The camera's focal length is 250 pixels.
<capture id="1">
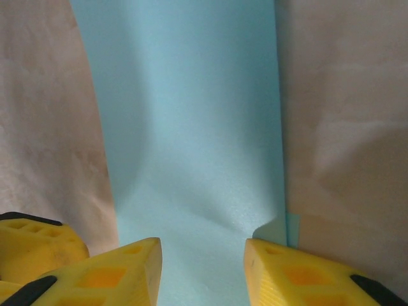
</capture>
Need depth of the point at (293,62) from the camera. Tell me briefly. Around 68 mm.
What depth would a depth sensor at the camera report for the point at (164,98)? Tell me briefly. About 100 mm.
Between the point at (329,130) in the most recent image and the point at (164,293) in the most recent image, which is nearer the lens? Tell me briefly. the point at (329,130) in the most recent image
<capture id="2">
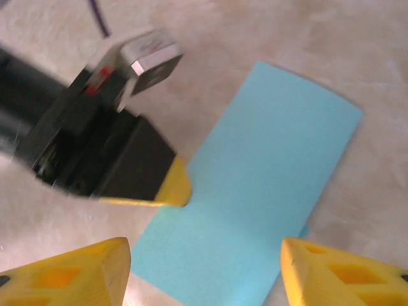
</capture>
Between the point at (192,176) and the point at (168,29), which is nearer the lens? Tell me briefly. Looks like the point at (192,176).
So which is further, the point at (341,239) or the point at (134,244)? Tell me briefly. The point at (134,244), I'd say.
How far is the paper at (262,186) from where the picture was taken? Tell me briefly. The paper at (262,186) sits about 212 mm away.
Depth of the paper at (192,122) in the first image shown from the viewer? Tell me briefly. 94 mm or so.
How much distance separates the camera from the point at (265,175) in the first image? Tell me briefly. Approximately 81 mm.
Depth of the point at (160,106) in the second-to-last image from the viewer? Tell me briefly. It's about 102 mm away.
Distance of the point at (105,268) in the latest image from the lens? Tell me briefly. Looks like 72 mm.
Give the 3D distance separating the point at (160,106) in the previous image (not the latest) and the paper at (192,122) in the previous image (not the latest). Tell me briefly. Straight line: 17 mm.
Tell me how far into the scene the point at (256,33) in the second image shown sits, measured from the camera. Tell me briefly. About 272 mm from the camera.
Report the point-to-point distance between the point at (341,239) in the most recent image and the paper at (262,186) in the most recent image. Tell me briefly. Around 69 mm, point to point.
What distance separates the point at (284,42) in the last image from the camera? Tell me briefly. I'd say 259 mm.
